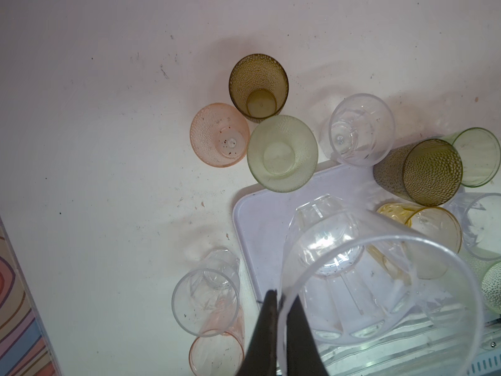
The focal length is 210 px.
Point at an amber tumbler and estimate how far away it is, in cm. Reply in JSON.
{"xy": [419, 171], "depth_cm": 25.6}
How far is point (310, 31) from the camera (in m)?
0.332
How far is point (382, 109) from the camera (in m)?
0.264
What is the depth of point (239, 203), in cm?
33.7
